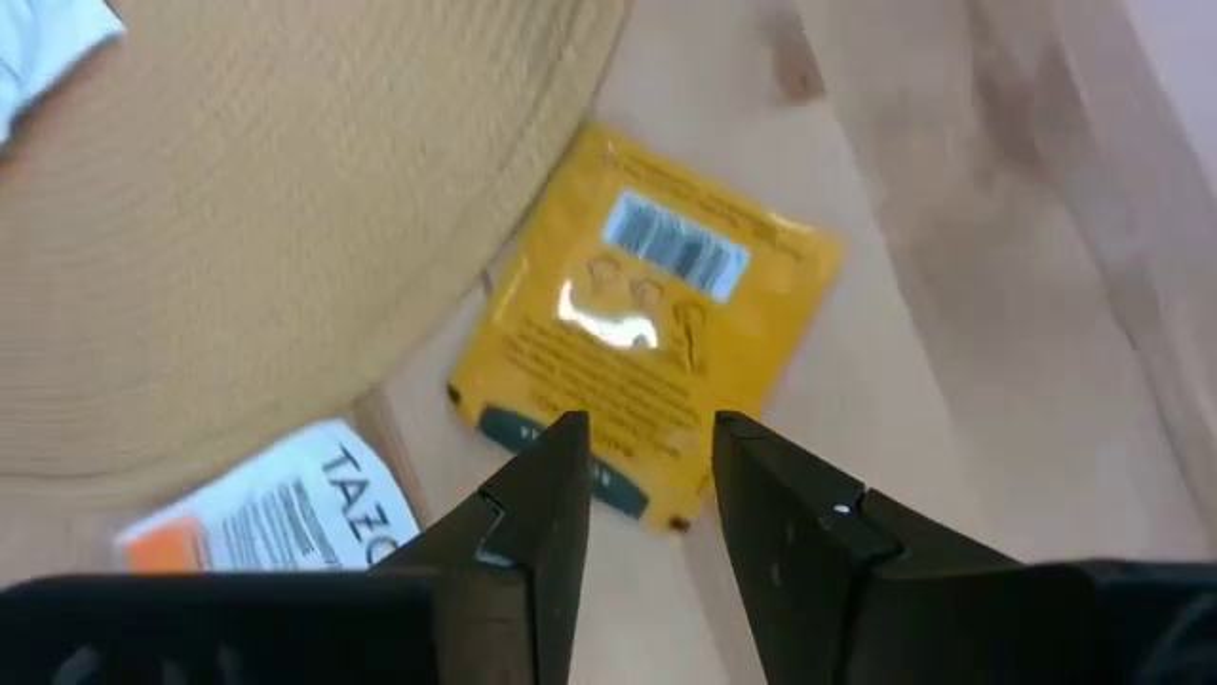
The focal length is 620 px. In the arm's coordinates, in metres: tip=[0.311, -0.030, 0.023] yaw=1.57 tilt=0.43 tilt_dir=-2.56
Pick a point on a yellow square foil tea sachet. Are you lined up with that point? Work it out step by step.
Yellow square foil tea sachet: pixel (645, 356)
Spot straight below the gripper: (684, 426)
Error right in the image: about -0.008 m
Error up in the image: about 0.015 m
Image right, in the arm's axes = (cos(yaw), sin(yaw)) = (cos(1.57), sin(1.57)) = (0.001, 1.000)
Image up, in the arm's axes = (-sin(yaw), cos(yaw)) = (-1.000, 0.001)
Move = error right * image right + error up * image up = -0.008 * (0.001, 1.000) + 0.015 * (-1.000, 0.001) = (-0.015, -0.008) m
New position = tip + move = (0.311, -0.030) + (-0.015, -0.008) = (0.296, -0.038) m
Length of the move = sqrt((-0.015)^2 + (-0.008)^2) = 0.017 m
Lined up (within 0.02 m)? 0.017 < 0.02, so yes
